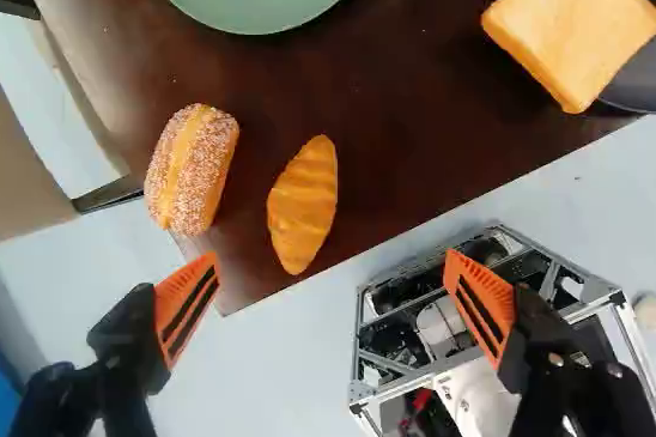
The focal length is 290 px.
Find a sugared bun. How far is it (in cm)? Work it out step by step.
Location: (186, 176)
Edges: (171, 228), (207, 105)
Apparent size = sqrt((207 - 171)**2 + (228 - 105)**2) = 128 px
Actual size ~ 12.2 cm
Depth = focal length * actual size / apparent size = 290 * 12.2 / 128 = 27.6 cm
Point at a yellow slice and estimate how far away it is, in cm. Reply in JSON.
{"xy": [575, 19], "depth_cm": 21.8}
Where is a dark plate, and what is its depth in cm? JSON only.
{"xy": [641, 92], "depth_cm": 24.1}
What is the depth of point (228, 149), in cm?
27.5
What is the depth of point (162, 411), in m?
1.344
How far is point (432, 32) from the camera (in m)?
0.263
